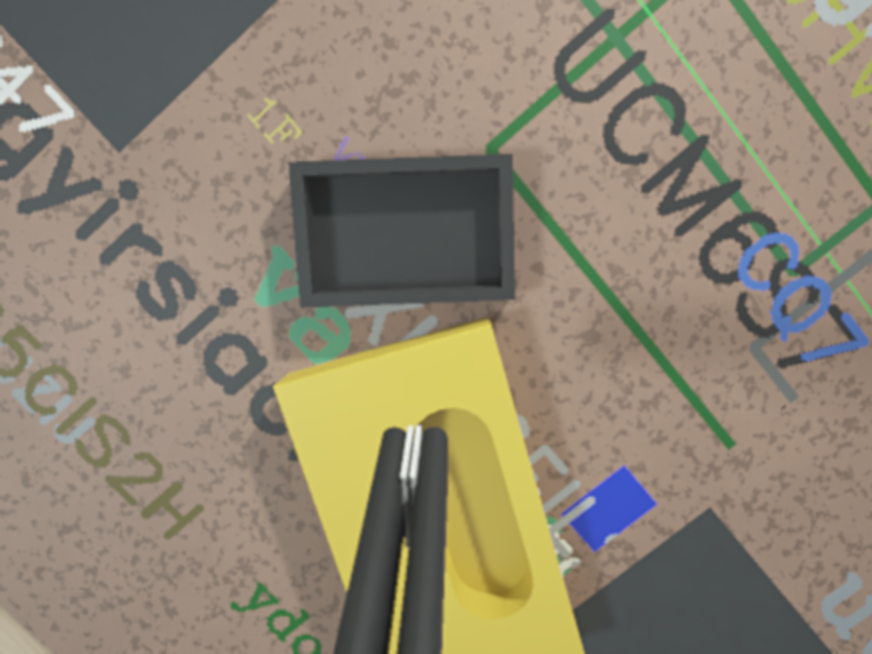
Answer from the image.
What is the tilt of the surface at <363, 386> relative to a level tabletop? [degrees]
approximately 0°
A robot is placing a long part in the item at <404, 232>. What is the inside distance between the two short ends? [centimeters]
approximately 6 centimetres
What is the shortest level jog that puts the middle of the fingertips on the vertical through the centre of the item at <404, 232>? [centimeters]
approximately 5 centimetres
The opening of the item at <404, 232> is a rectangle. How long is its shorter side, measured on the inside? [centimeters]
approximately 4 centimetres
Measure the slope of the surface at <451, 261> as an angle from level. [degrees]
approximately 0°
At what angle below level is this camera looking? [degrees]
approximately 79°
